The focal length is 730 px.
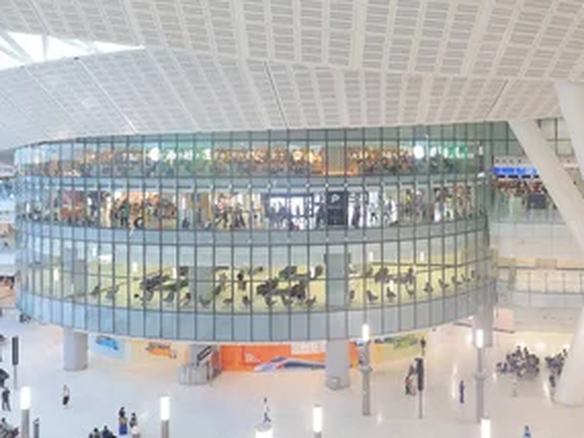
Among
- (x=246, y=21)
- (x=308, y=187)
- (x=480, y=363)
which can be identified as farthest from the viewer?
(x=308, y=187)

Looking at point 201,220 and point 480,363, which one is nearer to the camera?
point 480,363

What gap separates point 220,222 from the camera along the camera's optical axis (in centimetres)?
2903

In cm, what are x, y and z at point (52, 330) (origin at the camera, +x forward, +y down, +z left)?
(4123, 580, 1259)

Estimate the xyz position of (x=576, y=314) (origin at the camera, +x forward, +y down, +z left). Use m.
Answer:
(30.10, 4.05, -12.07)

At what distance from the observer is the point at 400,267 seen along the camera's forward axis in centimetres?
2930

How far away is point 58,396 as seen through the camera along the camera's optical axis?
2973 cm

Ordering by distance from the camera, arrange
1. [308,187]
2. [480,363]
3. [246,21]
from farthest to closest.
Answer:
1. [308,187]
2. [480,363]
3. [246,21]

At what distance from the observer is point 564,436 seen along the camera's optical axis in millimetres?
22735

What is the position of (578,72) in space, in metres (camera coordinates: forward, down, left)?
(17.80, -3.76, -7.40)

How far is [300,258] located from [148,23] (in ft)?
48.1

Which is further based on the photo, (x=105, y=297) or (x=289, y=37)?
(x=105, y=297)

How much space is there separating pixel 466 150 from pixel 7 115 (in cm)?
1890

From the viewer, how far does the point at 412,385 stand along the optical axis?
2850 centimetres

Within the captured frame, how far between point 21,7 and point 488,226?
22327mm

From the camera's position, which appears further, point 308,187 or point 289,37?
point 308,187

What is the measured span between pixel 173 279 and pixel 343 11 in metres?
17.2

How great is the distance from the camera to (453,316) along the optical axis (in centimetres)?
3038

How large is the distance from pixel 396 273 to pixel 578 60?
1398 centimetres

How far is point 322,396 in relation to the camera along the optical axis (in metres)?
28.8

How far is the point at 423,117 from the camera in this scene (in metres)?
23.1

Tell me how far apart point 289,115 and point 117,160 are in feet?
34.0

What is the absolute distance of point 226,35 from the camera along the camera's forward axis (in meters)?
15.8
